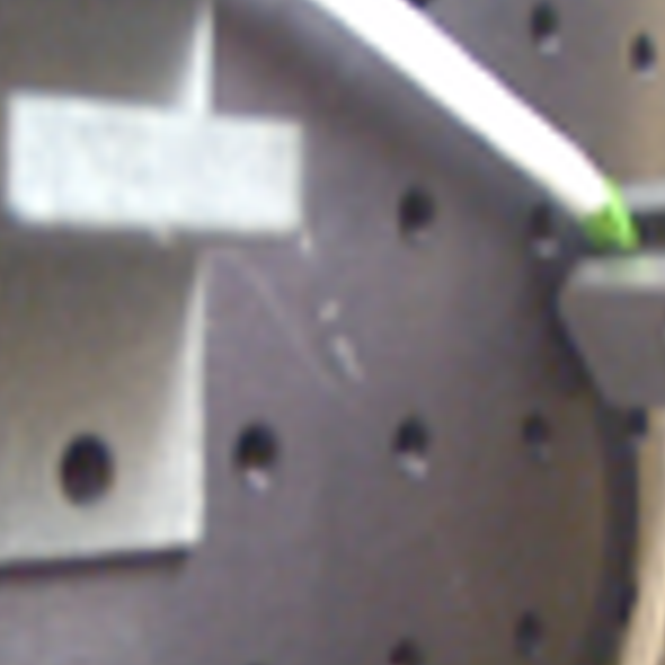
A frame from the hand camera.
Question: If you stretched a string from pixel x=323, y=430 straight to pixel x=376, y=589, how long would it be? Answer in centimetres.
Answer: 1.9 centimetres

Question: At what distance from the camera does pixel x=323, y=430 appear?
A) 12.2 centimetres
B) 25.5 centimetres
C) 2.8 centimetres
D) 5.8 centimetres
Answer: A

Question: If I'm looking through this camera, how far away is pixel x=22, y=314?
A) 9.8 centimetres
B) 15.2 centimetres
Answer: A

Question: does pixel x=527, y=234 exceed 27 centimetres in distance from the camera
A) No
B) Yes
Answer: A

